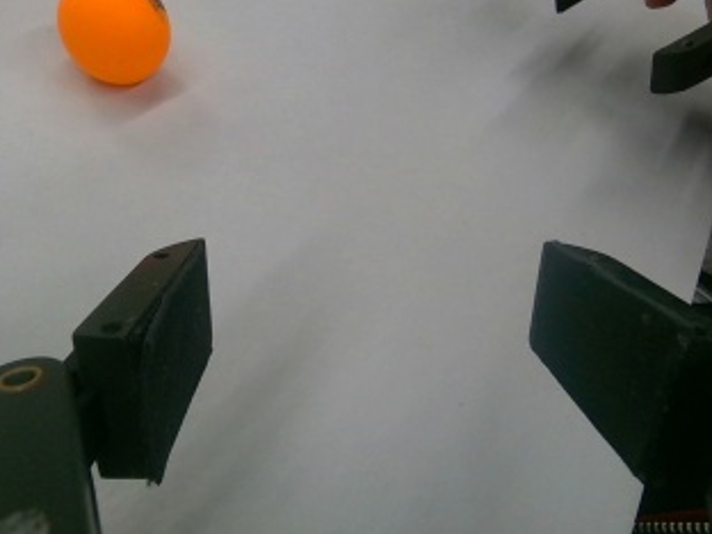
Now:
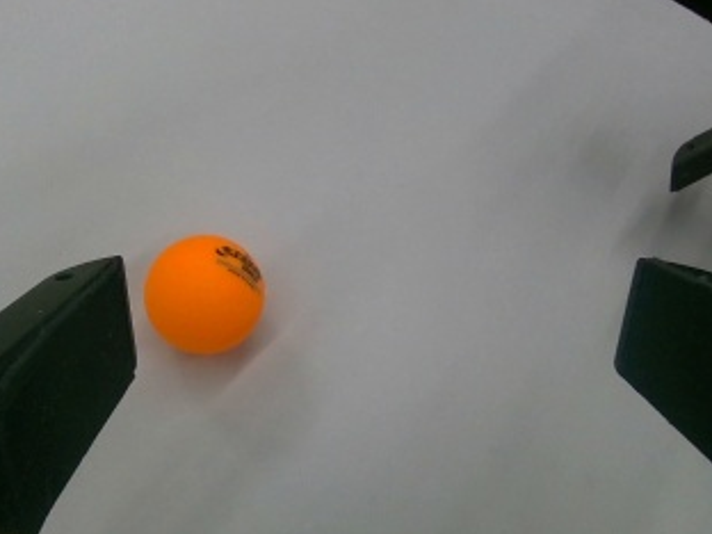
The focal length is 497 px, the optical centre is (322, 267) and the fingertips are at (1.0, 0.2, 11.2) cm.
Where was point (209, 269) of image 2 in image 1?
out of view
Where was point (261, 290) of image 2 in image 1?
[166, 22]
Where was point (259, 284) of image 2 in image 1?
[163, 13]
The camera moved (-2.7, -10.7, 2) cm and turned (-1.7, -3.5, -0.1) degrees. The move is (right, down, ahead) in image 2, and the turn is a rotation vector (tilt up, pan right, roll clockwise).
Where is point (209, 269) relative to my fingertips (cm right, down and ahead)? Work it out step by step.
Match in image 1: out of view, so can't triangulate
Depth by eye ≈ 15.6 cm
Right of the camera = (x − centre x) × depth / focal length = (209 − 322) × 15.6 / 497 = -3.5 cm
Down from the camera = (y − centre y) × depth / focal length = (269 − 267) × 15.6 / 497 = 0.1 cm
From the fingertips = (right, down, depth) − fingertips = (-3.5, 0.1, 15.6) − (1.0, 0.2, 11.2) = (-4.5, -0.1, 4.4) cm
Is that point where the fingertips would close? no
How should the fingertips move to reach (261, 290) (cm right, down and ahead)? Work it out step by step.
Match in image 1: (166, 22)
Lens distortion: small
Corrected for the turn = (166, 22) rotated by (1.7, 3.5, 0.1) degrees = (197, 8)
Disparity in y = 8 − 290 = -282 px
Pixels from centre = 8 − 267 = -259 px
Depth = (focal length × move down − pixels from centre × move ahead) / disparity = (497 × (-10.7) − (-259) × 2) / (-282) = (-5317.9 − (-518)) / (-282) = -4799.9 / (-282) = 17.0 cm
Right of the camera = (x − centre x) × depth / focal length = (261 − 322) × 17.0 / 497 = -2.1 cm
Down from the camera = (y − centre y) × depth / focal length = (290 − 267) × 17.0 / 497 = 0.8 cm
From the fingertips = (right, down, depth) − fingertips = (-2.1, 0.8, 17.0) − (1.0, 0.2, 11.2) = (-3.1, 0.6, 5.8) cm
Is that point where the fingertips would close? no
